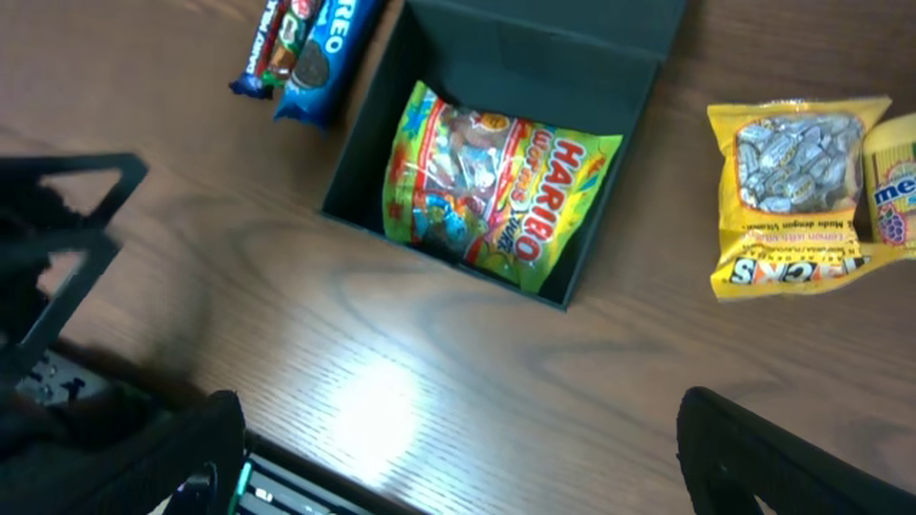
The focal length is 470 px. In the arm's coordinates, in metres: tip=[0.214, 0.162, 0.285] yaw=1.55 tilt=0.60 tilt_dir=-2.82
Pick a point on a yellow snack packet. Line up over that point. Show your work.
Yellow snack packet: pixel (790, 142)
Spot straight below the gripper: (536, 345)
Error right in the picture ≈ 0.181 m
Error up in the picture ≈ 0.145 m
Picture right, in the arm's axes = (cos(yaw), sin(yaw)) = (cos(1.55), sin(1.55)) = (0.021, 1.000)
Picture up, in the arm's axes = (-sin(yaw), cos(yaw)) = (-1.000, 0.021)
Move = error right × picture right + error up × picture up = 0.181 × (0.021, 1.000) + 0.145 × (-1.000, 0.021) = (-0.141, 0.184) m
Goal = tip + move = (0.214, 0.162) + (-0.141, 0.184) = (0.073, 0.346) m
Distance to move = √((-0.141)² + 0.184²) = 0.232 m
Lined up already (within 0.02 m)? 0.232 ≥ 0.02, so no
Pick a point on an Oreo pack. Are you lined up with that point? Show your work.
Oreo pack: pixel (329, 57)
Spot straight below the gripper: (536, 345)
Error right in the picture ≈ -0.173 m
Error up in the picture ≈ 0.250 m
Picture right, in the arm's axes = (cos(yaw), sin(yaw)) = (cos(1.55), sin(1.55)) = (0.021, 1.000)
Picture up, in the arm's axes = (-sin(yaw), cos(yaw)) = (-1.000, 0.021)
Move = error right × picture right + error up × picture up = -0.173 × (0.021, 1.000) + 0.250 × (-1.000, 0.021) = (-0.254, -0.168) m
Goal = tip + move = (0.214, 0.162) + (-0.254, -0.168) = (-0.040, -0.006) m
Distance to move = √((-0.254)² + (-0.168)²) = 0.305 m
Lined up (within 0.02 m)? 0.305 ≥ 0.02, so no
